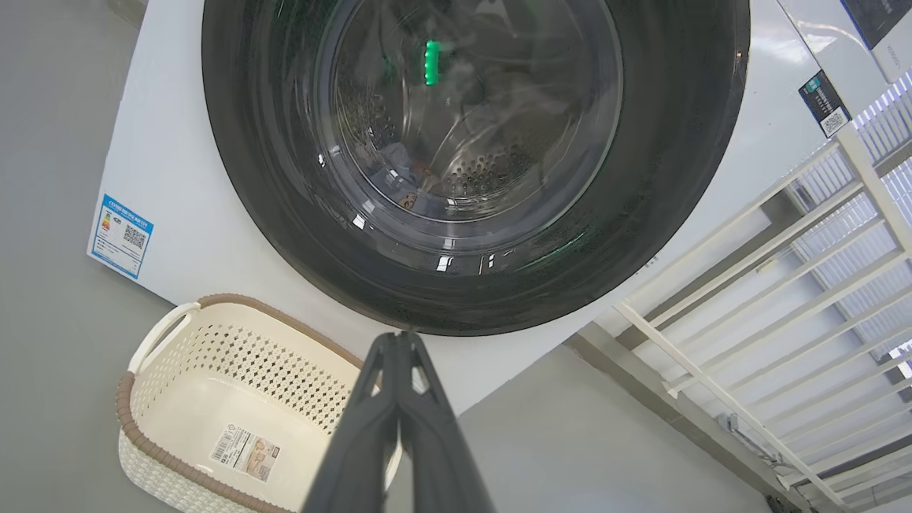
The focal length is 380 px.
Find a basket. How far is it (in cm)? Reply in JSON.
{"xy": [232, 394], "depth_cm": 52.5}
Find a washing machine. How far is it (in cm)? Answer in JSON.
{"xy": [428, 166], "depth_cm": 42.8}
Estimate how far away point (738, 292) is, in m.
1.25
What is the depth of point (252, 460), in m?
0.48
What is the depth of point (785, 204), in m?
1.13
